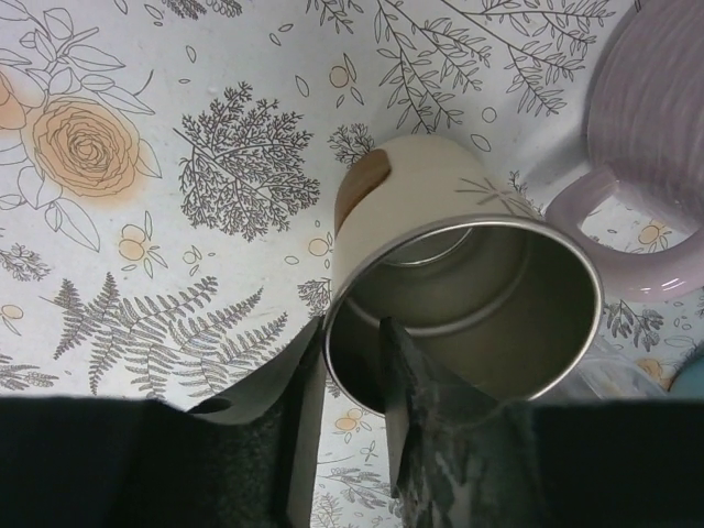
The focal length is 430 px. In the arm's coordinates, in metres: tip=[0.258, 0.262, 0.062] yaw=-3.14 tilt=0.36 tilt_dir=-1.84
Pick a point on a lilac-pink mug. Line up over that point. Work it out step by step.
Lilac-pink mug: pixel (646, 112)
Where the gripper would land: (353, 322)
Error right in the picture ≈ 0.103 m
Error up in the picture ≈ 0.064 m
Picture right, in the arm's axes = (cos(yaw), sin(yaw)) = (cos(-3.14), sin(-3.14)) = (-1.000, -0.002)
Picture up, in the arm's axes = (-sin(yaw), cos(yaw)) = (0.002, -1.000)
Move = error right * picture right + error up * picture up = 0.103 * (-1.000, -0.002) + 0.064 * (0.002, -1.000) = (-0.103, -0.064) m
Target = tip + move = (0.258, 0.262) + (-0.103, -0.064) = (0.155, 0.198) m
Distance to move = sqrt((-0.103)^2 + (-0.064)^2) = 0.121 m
Lined up already (within 0.02 m)? 0.121 >= 0.02, so no
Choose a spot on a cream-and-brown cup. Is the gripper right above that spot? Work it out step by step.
Cream-and-brown cup: pixel (443, 252)
Where the gripper would land: (353, 322)
Error right in the picture ≈ 0.042 m
Error up in the picture ≈ 0.005 m
Picture right, in the arm's axes = (cos(yaw), sin(yaw)) = (cos(-3.14), sin(-3.14)) = (-1.000, -0.002)
Picture up, in the arm's axes = (-sin(yaw), cos(yaw)) = (0.002, -1.000)
Move = error right * picture right + error up * picture up = 0.042 * (-1.000, -0.002) + 0.005 * (0.002, -1.000) = (-0.042, -0.005) m
Target = tip + move = (0.258, 0.262) + (-0.042, -0.005) = (0.216, 0.257) m
Distance to move = sqrt((-0.042)^2 + (-0.005)^2) = 0.042 m
Lined up (within 0.02 m)? 0.042 >= 0.02, so no
